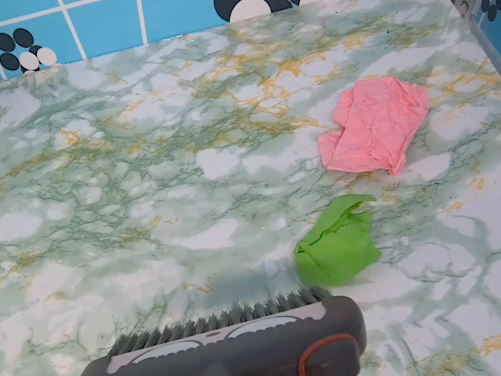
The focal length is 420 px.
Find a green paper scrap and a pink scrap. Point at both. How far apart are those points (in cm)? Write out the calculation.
Green paper scrap: pixel (337, 252), depth ≈ 35.8 cm
Pink scrap: pixel (382, 108), depth ≈ 40.8 cm
Difference in the image plane ≈ 14.2 cm
Depth difference = 40.8 - 35.8 = 5.0 cm
Straight-line distance = √(difference in the image plane² + depth difference²) = √(14.2² + 5.0²) = 15.1 cm
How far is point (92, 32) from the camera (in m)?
0.55
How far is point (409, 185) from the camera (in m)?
0.40
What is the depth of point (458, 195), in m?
0.39
